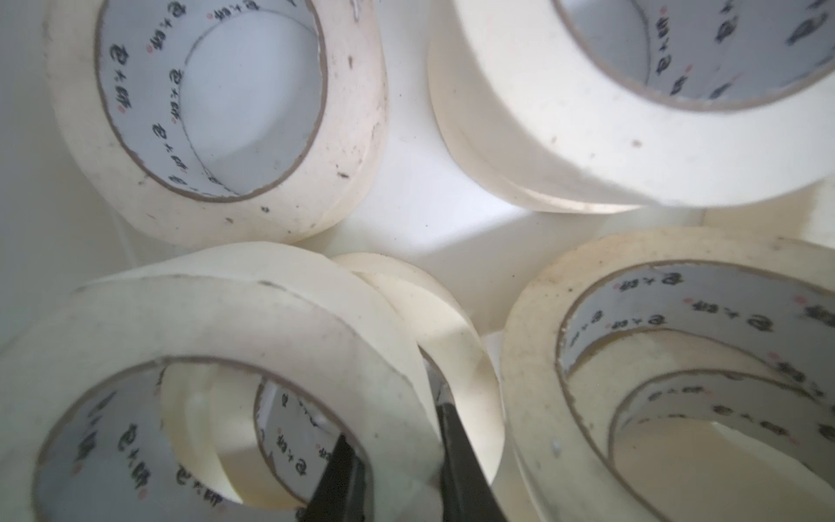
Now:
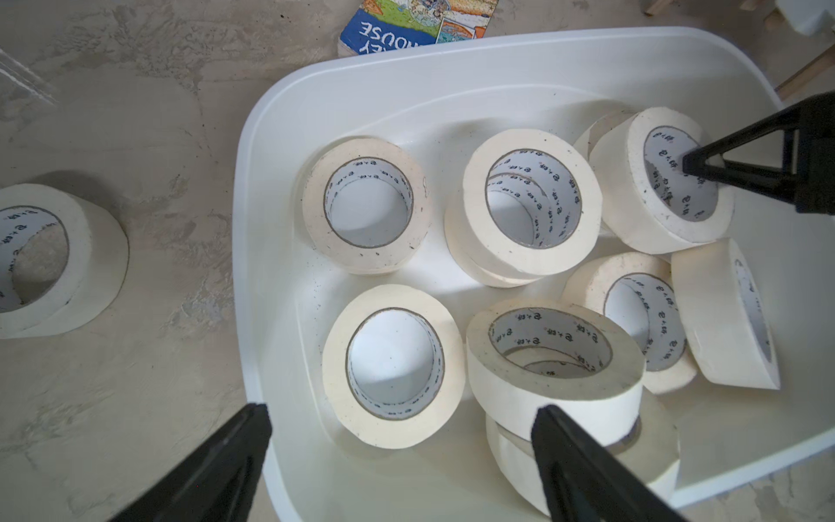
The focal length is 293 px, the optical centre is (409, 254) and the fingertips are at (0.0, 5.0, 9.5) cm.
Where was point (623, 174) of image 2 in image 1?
out of view
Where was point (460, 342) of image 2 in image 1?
[489, 380]
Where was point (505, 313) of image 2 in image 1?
[591, 288]
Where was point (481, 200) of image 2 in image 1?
out of view
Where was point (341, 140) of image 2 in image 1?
out of view
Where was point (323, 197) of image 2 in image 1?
[101, 92]
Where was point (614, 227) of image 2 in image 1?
out of view
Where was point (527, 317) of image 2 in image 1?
[643, 282]
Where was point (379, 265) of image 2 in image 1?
[274, 236]
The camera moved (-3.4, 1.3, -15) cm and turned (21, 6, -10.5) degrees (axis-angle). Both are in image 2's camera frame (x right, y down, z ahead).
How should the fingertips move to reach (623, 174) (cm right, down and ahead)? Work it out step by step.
Match in image 1: out of view, so can't triangulate
Depth ~ 24.0 cm
Right of the camera ~ 17.7 cm
Down from the camera ~ -6.2 cm
Offset = (right, down, depth) - fingertips = (17.7, -6.2, 24.0) - (0.0, 5.0, 9.5) = (17.7, -11.2, 14.5) cm
If I closed now, would that point be between the fingertips? no
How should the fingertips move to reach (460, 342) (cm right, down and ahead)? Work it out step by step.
Match in image 1: (489, 380)
Lens distortion: small
Without the rotation = (489, 380) rotated by (-21, -6, 10.5) degrees = (433, 549)
Disparity in y = 549 - 342 = 207 px
Pixels from centre = 549 - 254 = 295 px
Depth = (focal length * move down - pixels from centre * move ahead) / disparity = (293 * 1.3 - 295 * (-15)) / 207 = (380.9 - (-4425)) / 207 = 4805.9 / 207 = 23.2 cm
Right of the camera ~ 4.1 cm
Down from the camera ~ 6.6 cm
Offset = (right, down, depth) - fingertips = (4.1, 6.6, 23.2) - (0.0, 5.0, 9.5) = (4.1, 1.6, 13.7) cm
If I closed now, would that point be between the fingertips? no
